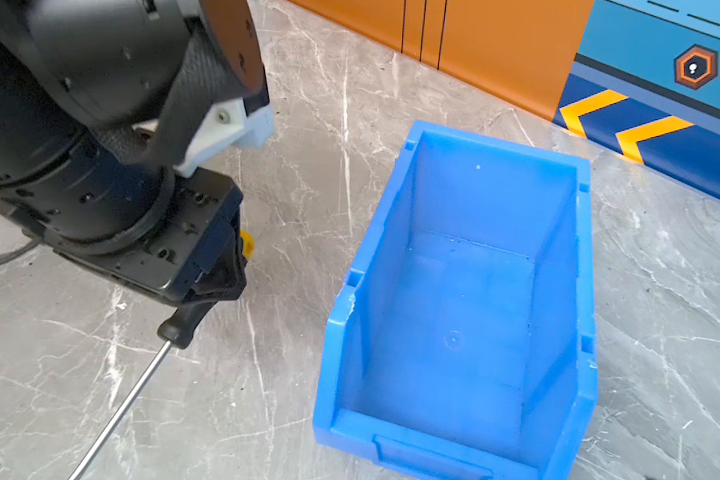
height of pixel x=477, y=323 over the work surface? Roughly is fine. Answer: 0 inches
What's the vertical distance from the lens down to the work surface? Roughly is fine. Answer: 13 inches
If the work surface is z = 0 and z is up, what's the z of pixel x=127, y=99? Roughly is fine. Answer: 9 inches
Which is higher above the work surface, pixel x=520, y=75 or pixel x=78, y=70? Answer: pixel x=78, y=70
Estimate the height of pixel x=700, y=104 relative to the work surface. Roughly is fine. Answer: 3 inches
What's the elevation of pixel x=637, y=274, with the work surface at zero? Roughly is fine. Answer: 0 inches
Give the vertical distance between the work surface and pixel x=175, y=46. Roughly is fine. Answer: 10 inches
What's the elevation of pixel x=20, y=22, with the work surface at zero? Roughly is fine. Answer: 10 inches
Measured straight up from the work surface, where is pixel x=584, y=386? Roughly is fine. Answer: 4 inches
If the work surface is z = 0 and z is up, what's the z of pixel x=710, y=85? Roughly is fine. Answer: 4 inches
